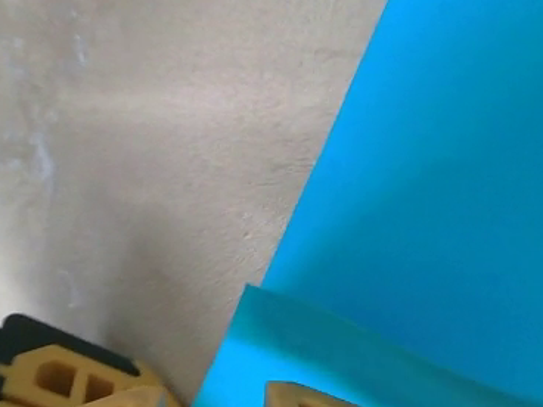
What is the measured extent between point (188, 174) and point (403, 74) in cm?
6.5

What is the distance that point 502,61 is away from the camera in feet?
0.30

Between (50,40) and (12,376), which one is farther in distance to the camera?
(50,40)

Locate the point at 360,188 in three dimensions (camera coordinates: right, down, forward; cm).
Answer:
(1.6, -0.3, 11.0)

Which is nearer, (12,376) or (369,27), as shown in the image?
(369,27)

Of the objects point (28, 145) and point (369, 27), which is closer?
point (369, 27)

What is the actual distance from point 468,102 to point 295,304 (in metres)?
0.05

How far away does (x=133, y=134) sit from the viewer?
0.523ft

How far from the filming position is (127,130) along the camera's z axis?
161mm

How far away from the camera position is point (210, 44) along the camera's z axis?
0.14 m

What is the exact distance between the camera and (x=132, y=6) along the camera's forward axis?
5.99 inches

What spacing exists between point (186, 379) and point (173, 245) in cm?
3.8

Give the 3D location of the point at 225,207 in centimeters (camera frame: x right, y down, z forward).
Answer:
(-1.2, 0.1, 14.1)

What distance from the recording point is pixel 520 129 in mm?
92

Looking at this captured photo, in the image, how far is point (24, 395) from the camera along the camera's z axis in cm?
13.1

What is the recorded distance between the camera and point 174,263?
156mm
